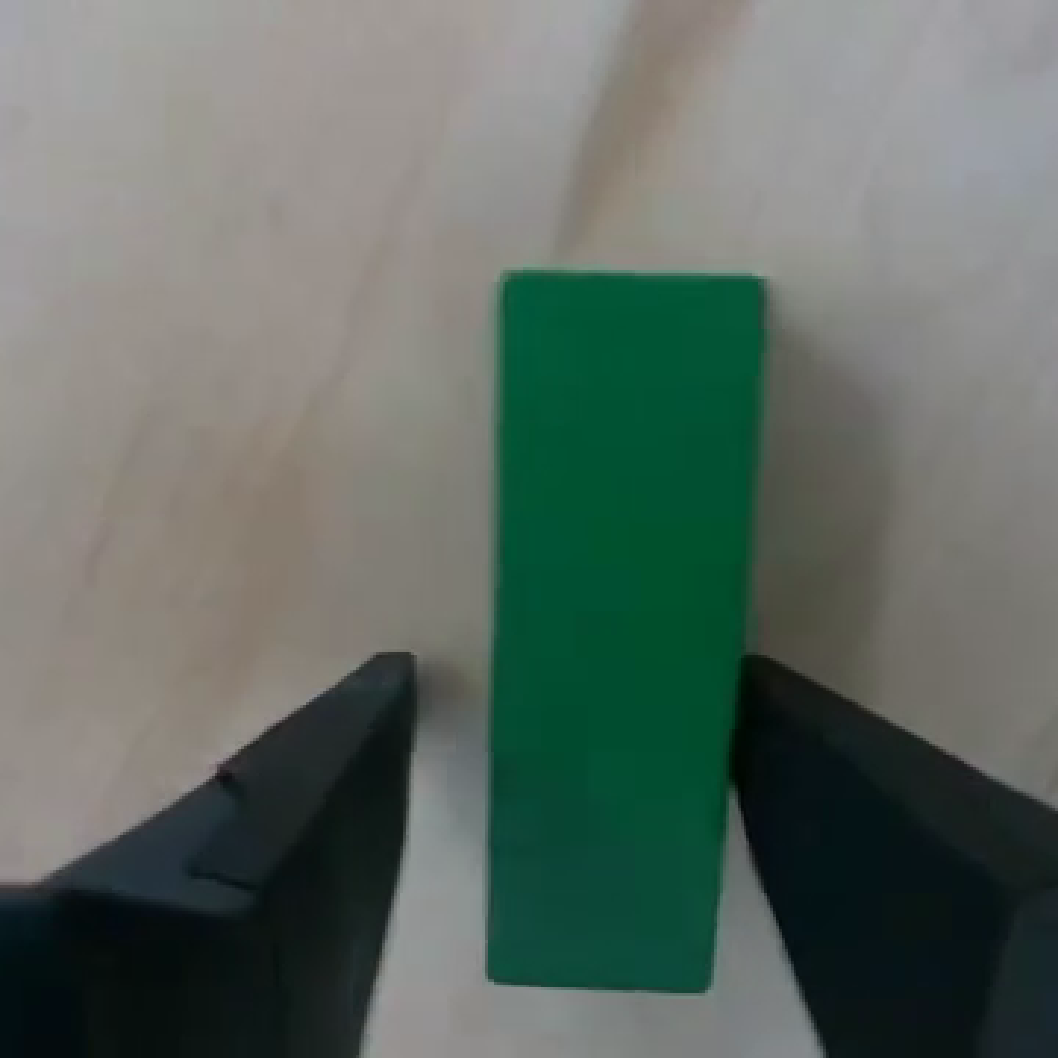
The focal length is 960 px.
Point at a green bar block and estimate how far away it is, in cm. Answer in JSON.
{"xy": [627, 348], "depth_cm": 8.3}
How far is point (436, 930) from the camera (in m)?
0.123
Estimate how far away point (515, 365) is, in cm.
8.4
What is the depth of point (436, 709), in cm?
11.5
